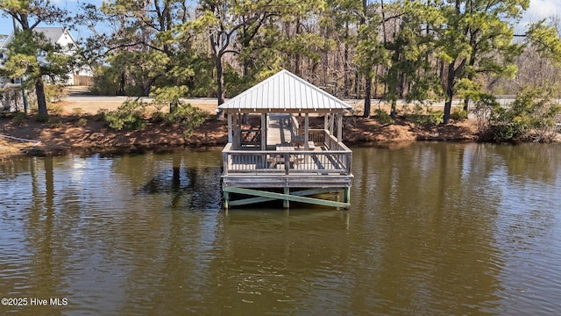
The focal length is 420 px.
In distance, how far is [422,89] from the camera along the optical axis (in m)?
29.7

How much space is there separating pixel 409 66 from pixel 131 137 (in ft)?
67.1

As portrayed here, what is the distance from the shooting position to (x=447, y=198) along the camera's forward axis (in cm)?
1620

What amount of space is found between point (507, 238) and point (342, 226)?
15.8ft

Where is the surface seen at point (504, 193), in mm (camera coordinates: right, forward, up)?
(9044, 16844, -1434)

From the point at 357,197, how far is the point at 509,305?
26.1ft

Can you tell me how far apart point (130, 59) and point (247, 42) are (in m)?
7.88

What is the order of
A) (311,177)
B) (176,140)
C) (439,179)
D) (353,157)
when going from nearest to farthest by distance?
(311,177)
(439,179)
(353,157)
(176,140)

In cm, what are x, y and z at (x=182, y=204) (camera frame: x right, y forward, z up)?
(-358, 1528, -172)

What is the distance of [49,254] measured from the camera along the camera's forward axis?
11062 millimetres

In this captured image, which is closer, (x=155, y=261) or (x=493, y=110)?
(x=155, y=261)

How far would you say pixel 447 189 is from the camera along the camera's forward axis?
57.7 feet

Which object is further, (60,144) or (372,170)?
(60,144)

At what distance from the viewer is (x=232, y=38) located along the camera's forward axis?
32.3 m

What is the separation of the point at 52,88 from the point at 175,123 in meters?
10.8

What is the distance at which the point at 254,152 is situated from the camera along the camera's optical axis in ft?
46.3

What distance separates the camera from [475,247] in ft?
38.4

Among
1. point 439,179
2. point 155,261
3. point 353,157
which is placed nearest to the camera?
point 155,261

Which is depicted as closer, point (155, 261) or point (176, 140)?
point (155, 261)

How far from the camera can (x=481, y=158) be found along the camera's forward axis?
24531mm

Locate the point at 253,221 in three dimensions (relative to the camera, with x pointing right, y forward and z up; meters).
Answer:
(-0.87, 13.60, -2.07)

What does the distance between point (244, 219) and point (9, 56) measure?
21.5 metres

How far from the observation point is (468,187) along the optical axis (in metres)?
17.9
